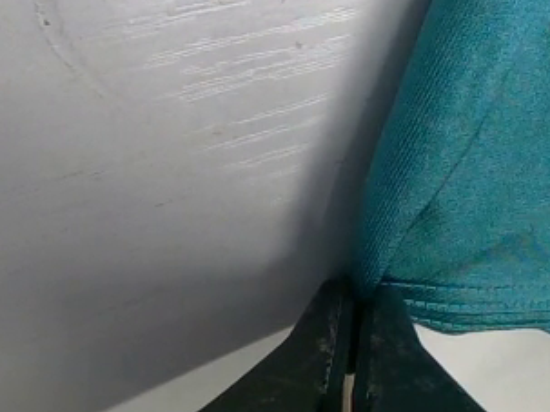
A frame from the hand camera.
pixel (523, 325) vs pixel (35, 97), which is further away pixel (523, 325)
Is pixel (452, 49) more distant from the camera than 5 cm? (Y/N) Y
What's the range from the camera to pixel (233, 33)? roughly 10.5 cm
